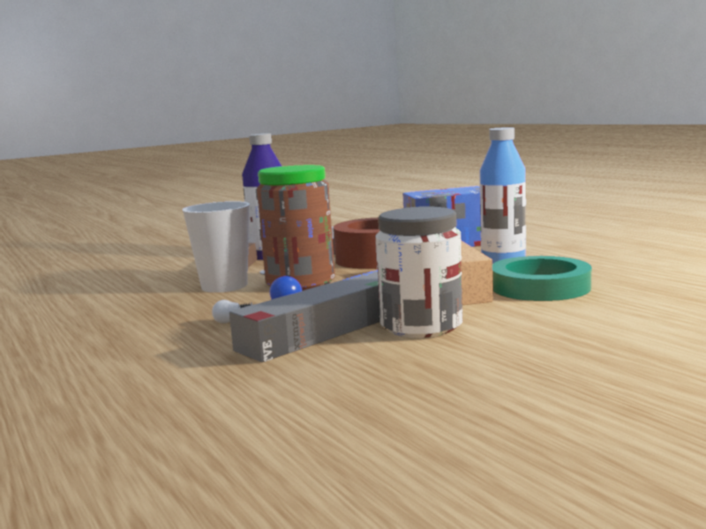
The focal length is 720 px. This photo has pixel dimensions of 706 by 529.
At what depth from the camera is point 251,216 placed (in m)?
1.001

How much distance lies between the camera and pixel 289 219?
2.670 ft

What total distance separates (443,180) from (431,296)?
1158 millimetres

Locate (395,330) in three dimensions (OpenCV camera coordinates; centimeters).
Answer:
(3.9, 6.0, 65.8)

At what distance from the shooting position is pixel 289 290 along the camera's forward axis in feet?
2.478

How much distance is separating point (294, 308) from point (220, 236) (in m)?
0.230

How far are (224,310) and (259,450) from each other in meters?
0.277

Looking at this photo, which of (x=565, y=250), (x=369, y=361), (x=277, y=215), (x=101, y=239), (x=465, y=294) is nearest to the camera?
(x=369, y=361)

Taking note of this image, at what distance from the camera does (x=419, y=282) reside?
2.091 feet

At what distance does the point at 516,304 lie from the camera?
0.737 m

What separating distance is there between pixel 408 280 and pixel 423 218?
5.7 cm

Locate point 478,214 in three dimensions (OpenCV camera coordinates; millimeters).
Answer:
(175, -69, 1003)

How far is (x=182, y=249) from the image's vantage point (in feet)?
3.694

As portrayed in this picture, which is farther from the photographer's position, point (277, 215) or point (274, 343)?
point (277, 215)

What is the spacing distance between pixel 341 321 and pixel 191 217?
26.2cm

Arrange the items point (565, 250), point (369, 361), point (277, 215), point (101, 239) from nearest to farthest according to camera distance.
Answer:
point (369, 361)
point (277, 215)
point (565, 250)
point (101, 239)

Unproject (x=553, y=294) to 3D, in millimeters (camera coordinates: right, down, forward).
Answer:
(206, 31, 739)

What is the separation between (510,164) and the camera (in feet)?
2.890

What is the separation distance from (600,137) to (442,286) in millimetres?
2305

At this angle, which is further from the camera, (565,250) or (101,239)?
(101,239)

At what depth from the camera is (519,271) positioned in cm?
82.3

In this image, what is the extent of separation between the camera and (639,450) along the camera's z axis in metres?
0.434
